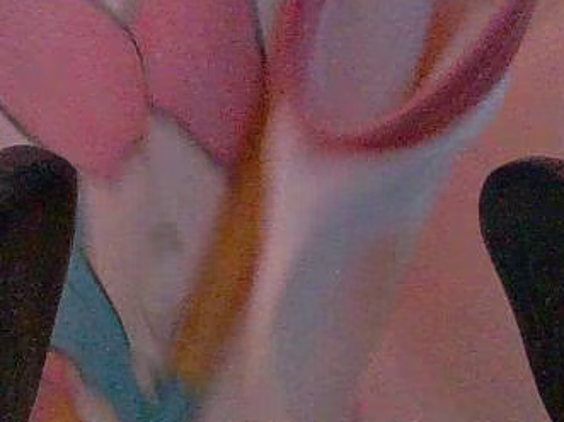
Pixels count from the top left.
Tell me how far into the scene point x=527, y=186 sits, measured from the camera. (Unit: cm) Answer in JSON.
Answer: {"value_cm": 10}
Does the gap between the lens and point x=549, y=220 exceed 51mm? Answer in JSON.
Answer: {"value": true}
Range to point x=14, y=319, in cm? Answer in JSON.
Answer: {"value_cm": 7}
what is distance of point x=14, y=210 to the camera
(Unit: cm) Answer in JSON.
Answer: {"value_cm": 7}
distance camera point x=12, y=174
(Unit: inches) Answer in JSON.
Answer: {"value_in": 3}
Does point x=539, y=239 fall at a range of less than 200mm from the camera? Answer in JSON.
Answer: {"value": true}
